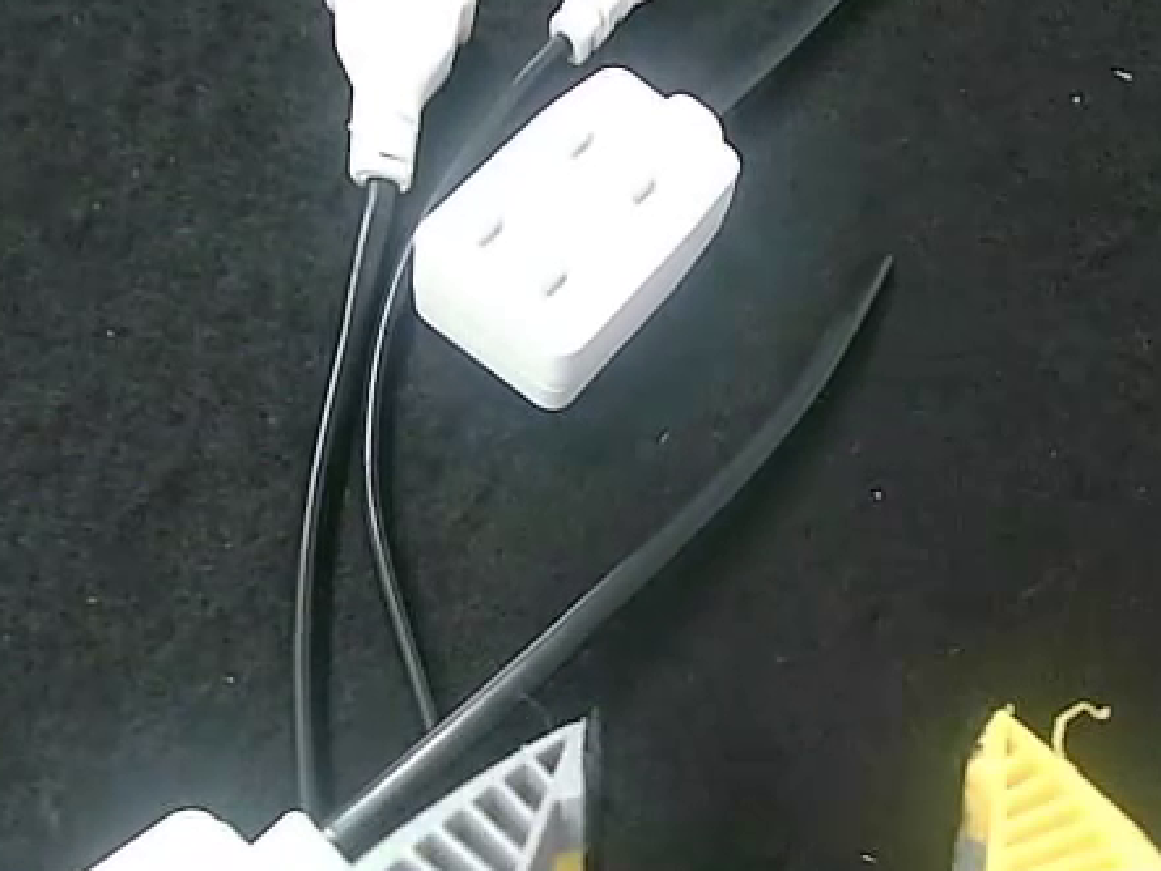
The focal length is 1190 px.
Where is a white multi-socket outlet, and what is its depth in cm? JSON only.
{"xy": [563, 244], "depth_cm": 17.1}
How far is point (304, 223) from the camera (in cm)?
18.6
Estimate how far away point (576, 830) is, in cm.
11.8
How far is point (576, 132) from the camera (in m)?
0.178
